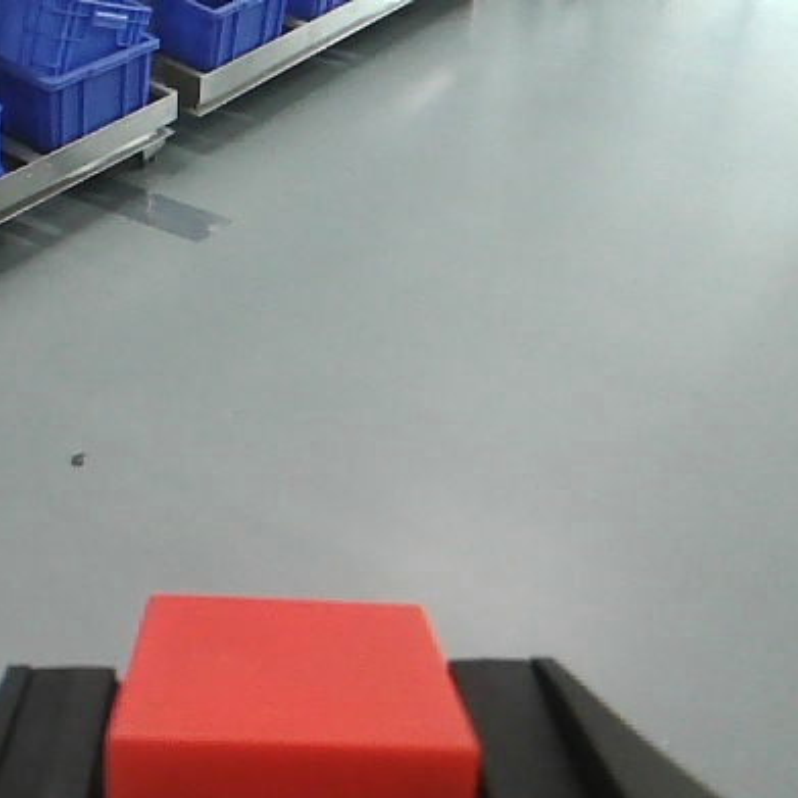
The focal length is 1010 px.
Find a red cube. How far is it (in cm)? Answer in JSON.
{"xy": [292, 756], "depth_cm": 9.7}
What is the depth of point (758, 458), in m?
1.69
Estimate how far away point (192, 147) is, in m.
2.65
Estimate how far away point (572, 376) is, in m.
1.87
